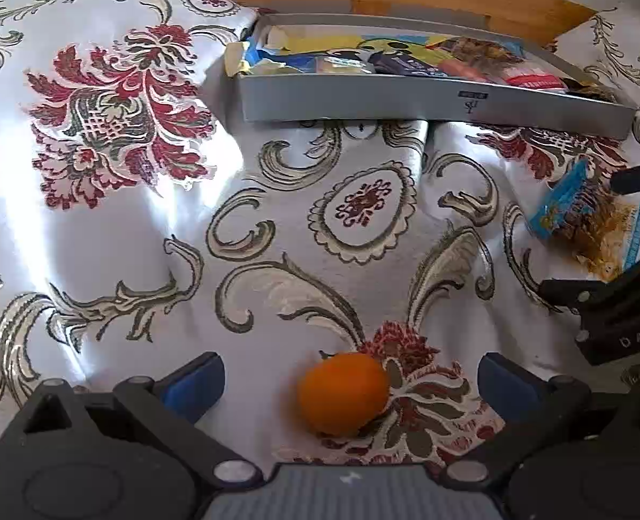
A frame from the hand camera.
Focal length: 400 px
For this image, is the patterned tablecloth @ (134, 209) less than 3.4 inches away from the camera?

Nope

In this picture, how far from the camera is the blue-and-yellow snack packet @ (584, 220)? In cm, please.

Approximately 22.0 centimetres

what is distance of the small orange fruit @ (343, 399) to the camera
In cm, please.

Approximately 14.0 centimetres

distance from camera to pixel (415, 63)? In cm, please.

Approximately 29.3 centimetres

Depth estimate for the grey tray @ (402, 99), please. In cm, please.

Approximately 26.5 centimetres

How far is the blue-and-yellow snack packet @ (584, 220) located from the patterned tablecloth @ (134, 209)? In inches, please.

Approximately 11.0 inches

